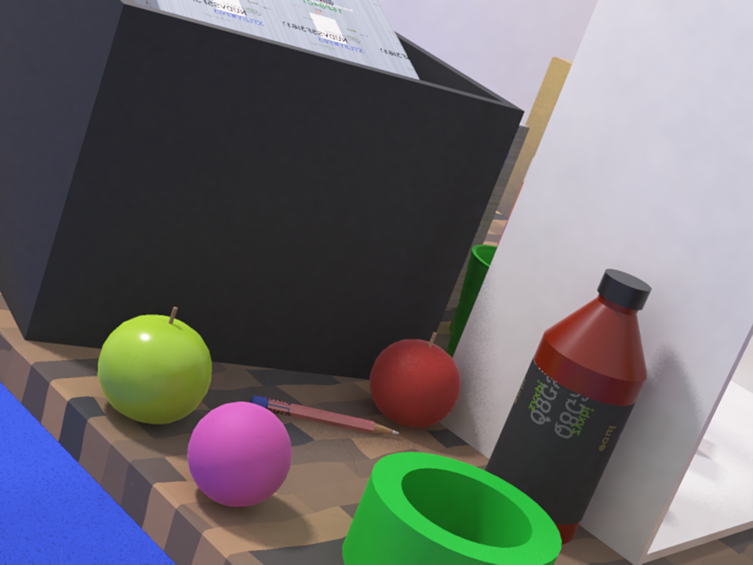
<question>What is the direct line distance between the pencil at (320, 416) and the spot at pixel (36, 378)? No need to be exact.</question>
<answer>~0.18 m</answer>
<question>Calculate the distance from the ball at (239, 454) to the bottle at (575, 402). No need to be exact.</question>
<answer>~0.21 m</answer>
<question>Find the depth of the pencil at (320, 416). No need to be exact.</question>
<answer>~0.86 m</answer>
